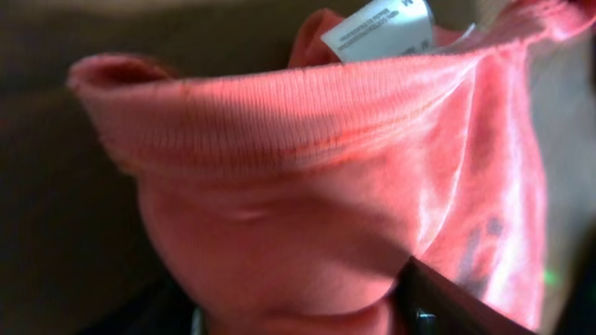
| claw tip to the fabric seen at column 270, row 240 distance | 2.7 cm |
